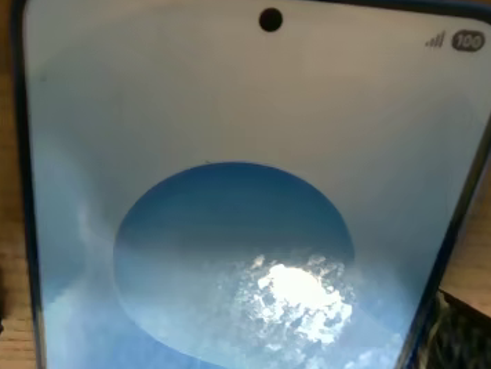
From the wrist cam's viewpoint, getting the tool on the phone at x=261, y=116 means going up.
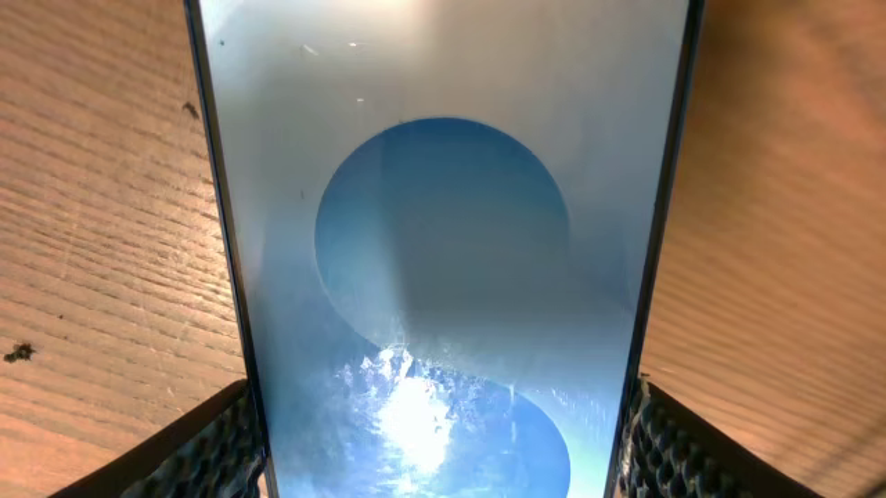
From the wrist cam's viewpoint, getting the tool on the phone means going up.
